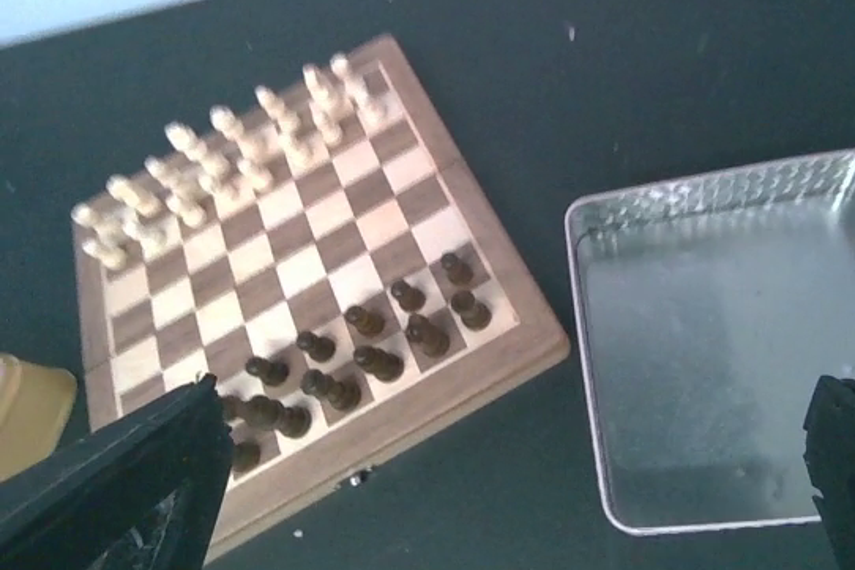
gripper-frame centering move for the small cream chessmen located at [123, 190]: Left by 275 millimeters and down by 112 millimeters
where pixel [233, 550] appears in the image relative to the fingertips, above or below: Below
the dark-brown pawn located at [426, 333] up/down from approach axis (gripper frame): Down by 147 millimeters
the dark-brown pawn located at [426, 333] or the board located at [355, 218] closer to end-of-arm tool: The dark-brown pawn
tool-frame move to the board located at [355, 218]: Left by 103 millimeters, down by 119 millimeters and forward by 293 millimeters
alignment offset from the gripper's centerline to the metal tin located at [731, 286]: Right by 127 millimeters and down by 128 millimeters
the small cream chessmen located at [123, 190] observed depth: 435 millimeters
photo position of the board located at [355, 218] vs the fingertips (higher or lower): Higher
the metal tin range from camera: 355 millimeters
